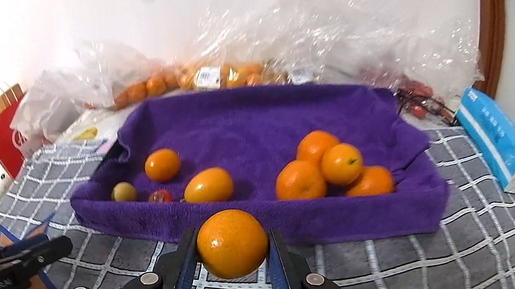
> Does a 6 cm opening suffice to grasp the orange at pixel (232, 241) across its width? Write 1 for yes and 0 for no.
1
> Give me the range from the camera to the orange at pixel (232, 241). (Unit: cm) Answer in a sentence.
The z-distance from the camera to the orange at pixel (232, 241) is 10.1 cm.
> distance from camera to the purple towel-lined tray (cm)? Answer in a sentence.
The depth of the purple towel-lined tray is 28.2 cm.
